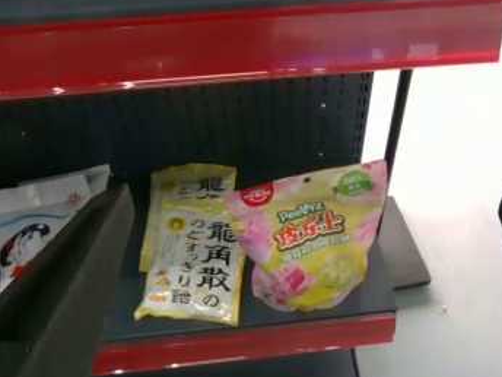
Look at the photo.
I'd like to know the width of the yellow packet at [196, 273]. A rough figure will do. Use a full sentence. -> The real width of the yellow packet at [196, 273] is roughly 12 centimetres.
